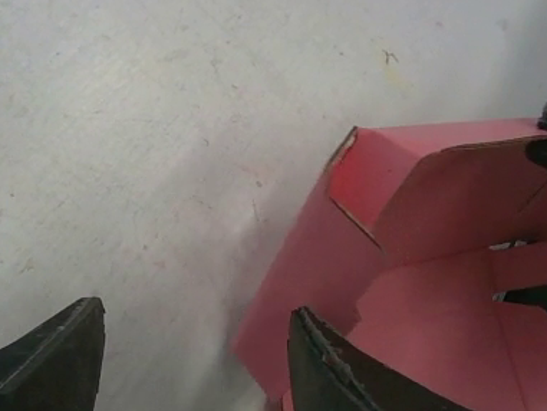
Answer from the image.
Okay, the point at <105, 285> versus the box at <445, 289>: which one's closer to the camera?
the point at <105, 285>
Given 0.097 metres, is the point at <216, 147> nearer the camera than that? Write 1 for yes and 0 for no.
0
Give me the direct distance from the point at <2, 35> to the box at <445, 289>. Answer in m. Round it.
0.19 metres
